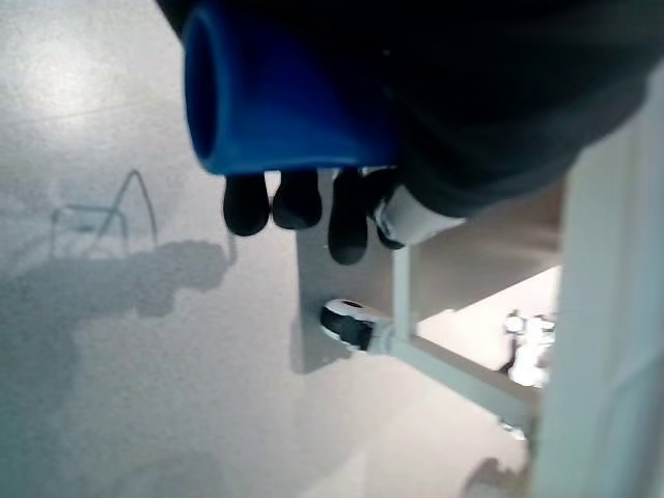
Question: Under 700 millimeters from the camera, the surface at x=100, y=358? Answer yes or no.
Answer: yes

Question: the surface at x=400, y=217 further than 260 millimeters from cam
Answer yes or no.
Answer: no

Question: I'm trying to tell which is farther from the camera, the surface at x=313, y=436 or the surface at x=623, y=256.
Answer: the surface at x=313, y=436

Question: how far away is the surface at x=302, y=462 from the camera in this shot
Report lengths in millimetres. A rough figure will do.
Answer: about 679 millimeters

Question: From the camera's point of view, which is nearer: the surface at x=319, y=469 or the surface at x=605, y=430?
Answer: the surface at x=605, y=430

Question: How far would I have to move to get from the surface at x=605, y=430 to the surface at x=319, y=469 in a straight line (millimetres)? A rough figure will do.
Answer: about 621 millimeters

